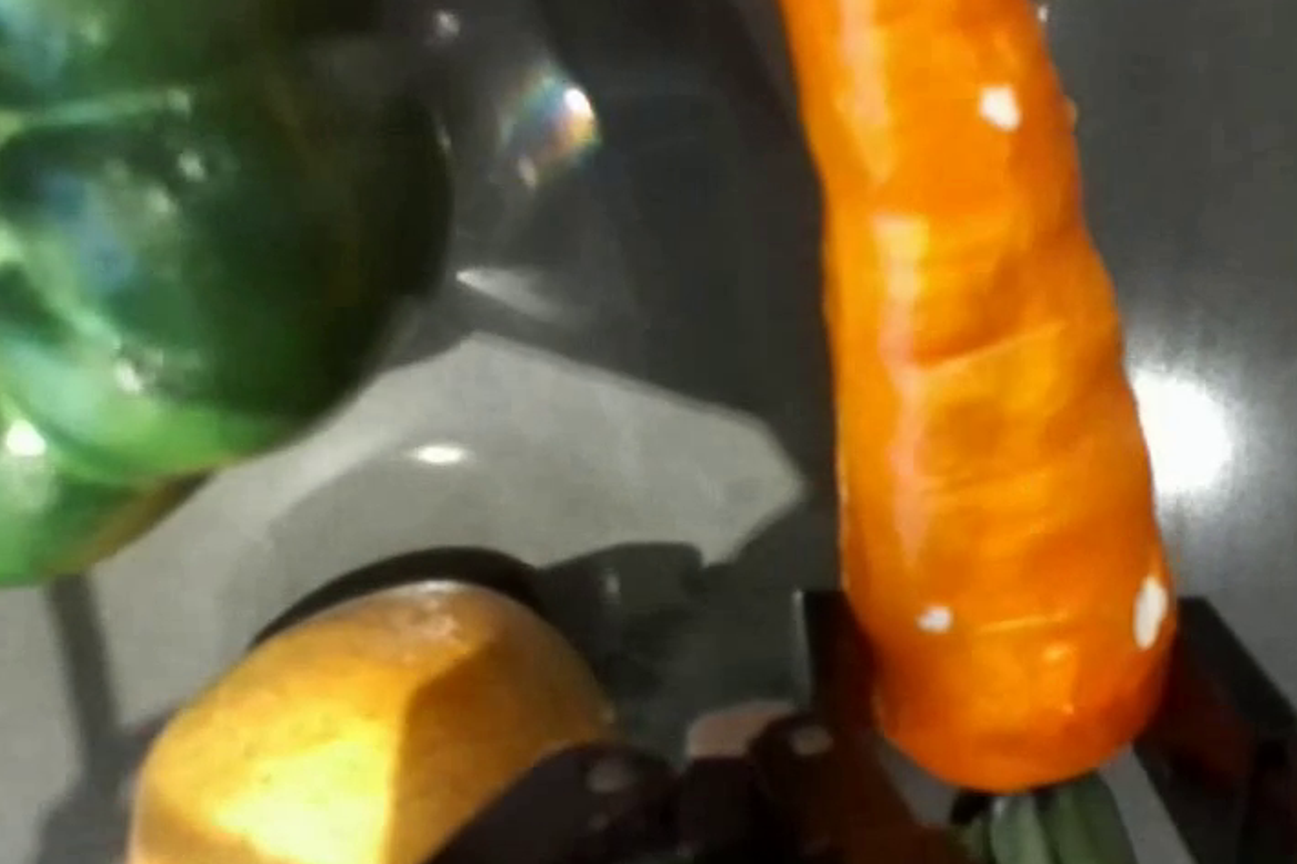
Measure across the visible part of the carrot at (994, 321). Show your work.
True span ≈ 3.1 cm
Endpoints: (831, 349), (1114, 302)
Span in pixels = sqrt((1114 - 831)^2 + (349 - 302)^2) = 287 px
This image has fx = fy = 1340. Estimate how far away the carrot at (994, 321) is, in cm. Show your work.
Distance from the camera = focal length * true span / span in pixels = 1340 * 3.1 / 287 = 14.5 cm
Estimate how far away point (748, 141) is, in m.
0.184
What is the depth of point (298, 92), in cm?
10.7
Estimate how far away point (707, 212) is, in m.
0.188
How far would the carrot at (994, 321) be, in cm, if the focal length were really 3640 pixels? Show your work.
Distance from the camera = focal length * true span / span in pixels = 3640 * 3.1 / 287 = 39.3 cm
